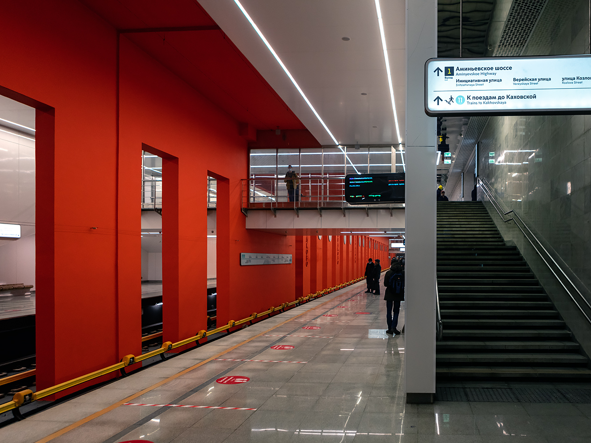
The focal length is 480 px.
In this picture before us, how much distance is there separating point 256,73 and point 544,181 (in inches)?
229

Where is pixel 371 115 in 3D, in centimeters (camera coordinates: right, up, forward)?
(182, 252, 1151)

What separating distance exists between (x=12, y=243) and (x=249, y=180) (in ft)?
34.2

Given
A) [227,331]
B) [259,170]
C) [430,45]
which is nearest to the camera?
[430,45]

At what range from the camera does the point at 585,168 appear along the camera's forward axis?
6431 mm

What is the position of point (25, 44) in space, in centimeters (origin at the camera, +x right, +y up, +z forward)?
(-326, 213, 582)

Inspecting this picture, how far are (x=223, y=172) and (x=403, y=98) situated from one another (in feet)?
15.8

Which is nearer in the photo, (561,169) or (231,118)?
(561,169)

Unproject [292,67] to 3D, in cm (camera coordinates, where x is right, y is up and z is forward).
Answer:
(-5, 267, 837)

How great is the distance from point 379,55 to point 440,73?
12.3 feet

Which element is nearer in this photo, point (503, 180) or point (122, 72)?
point (122, 72)

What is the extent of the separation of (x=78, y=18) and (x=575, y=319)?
8224 millimetres

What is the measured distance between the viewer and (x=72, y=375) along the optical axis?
256 inches

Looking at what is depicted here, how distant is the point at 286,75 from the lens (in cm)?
877

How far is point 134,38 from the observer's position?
317 inches

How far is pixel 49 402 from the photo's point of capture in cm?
601

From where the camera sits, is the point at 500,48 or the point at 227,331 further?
the point at 227,331

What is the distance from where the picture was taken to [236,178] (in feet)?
43.8

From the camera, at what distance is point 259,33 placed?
7080 mm

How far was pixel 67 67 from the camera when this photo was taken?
656 cm

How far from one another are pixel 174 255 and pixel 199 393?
4.21 meters

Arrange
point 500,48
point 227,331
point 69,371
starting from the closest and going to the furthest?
1. point 69,371
2. point 500,48
3. point 227,331

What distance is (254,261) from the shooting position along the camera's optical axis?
14410 millimetres
